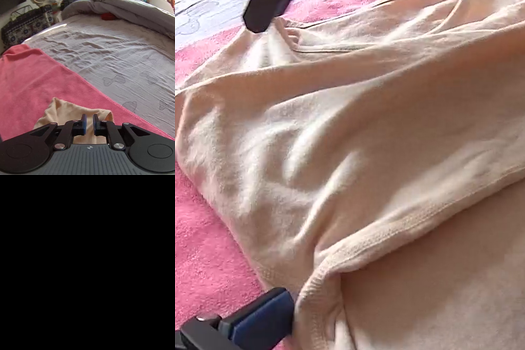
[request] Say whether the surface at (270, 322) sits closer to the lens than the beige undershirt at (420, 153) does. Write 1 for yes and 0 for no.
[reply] 1
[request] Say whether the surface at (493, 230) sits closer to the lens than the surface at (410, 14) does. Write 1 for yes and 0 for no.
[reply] 1
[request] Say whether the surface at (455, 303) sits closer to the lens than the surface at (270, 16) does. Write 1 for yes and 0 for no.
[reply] 1
